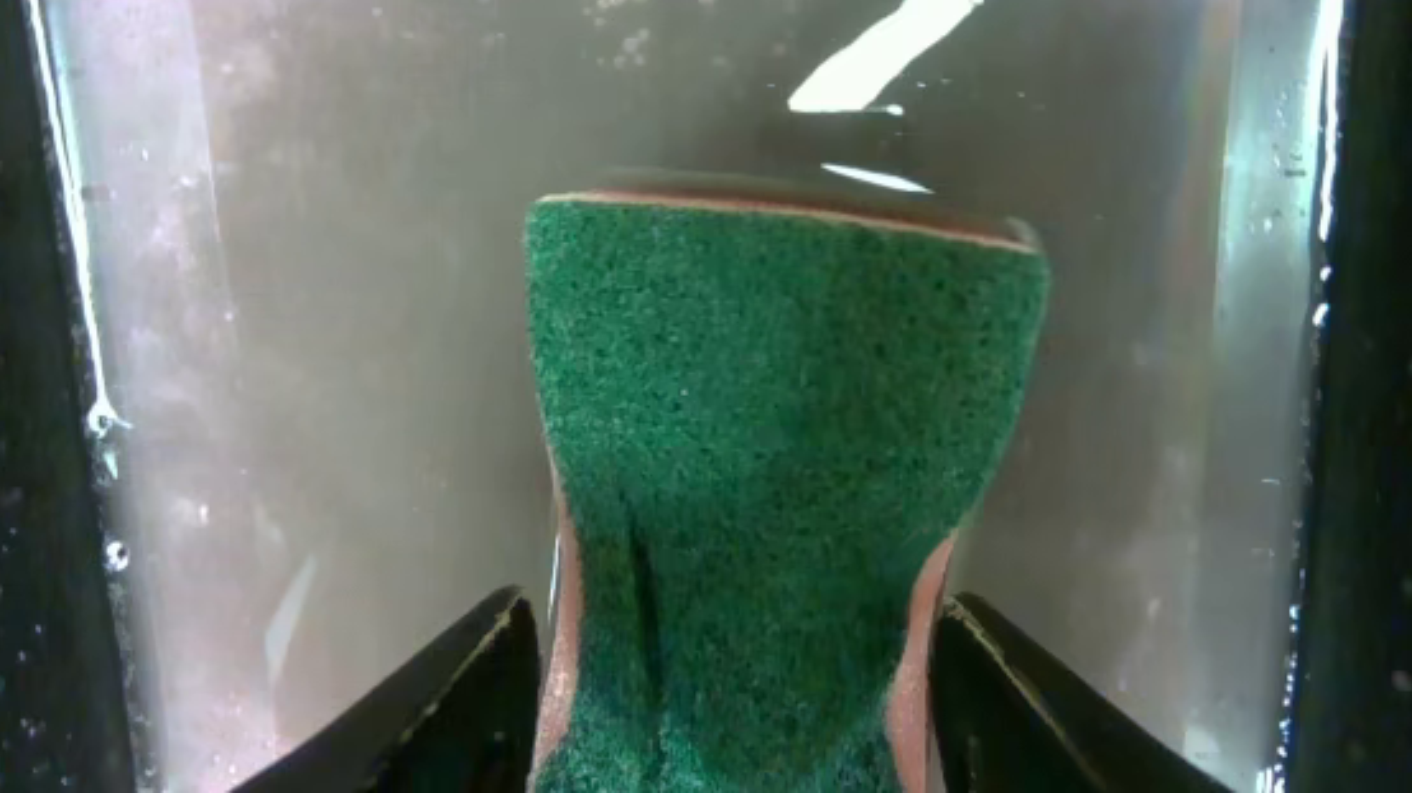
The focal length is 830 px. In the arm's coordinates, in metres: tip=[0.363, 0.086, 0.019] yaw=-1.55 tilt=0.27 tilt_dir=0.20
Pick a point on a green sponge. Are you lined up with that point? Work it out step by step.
Green sponge: at (781, 345)
Where the gripper would land: (730, 634)
Gap right in the image ≈ 0.006 m
Gap up in the image ≈ 0.035 m
Image right, in the arm's axes = (cos(yaw), sin(yaw)) = (cos(-1.55), sin(-1.55)) = (0.021, -1.000)
Image up, in the arm's axes = (-sin(yaw), cos(yaw)) = (1.000, 0.021)
Move = gap right × image right + gap up × image up = 0.006 × (0.021, -1.000) + 0.035 × (1.000, 0.021) = (0.035, -0.005) m
Target = tip + move = (0.363, 0.086) + (0.035, -0.005) = (0.398, 0.081) m
Length of the move = √(0.035² + (-0.005)²) = 0.035 m
Lined up (within 0.02 m)? 0.035 ≥ 0.02, so no
